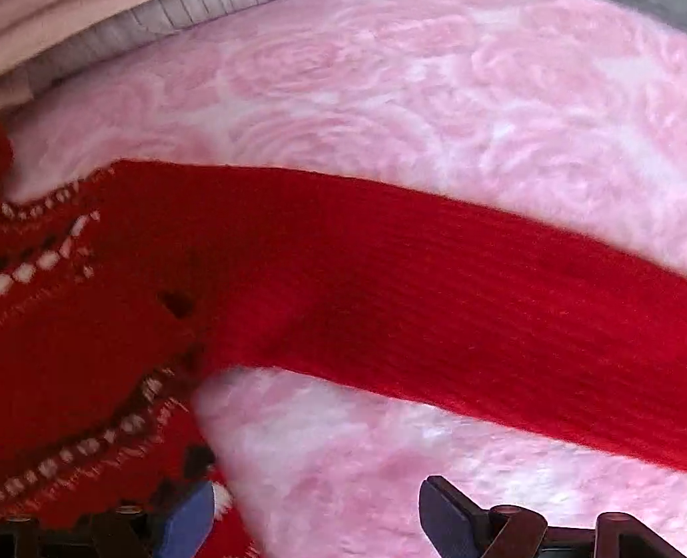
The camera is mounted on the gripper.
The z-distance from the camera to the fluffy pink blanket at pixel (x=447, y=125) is 31.8 cm.
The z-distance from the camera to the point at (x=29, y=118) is 43.2 cm.
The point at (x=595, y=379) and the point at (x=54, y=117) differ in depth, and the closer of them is the point at (x=595, y=379).
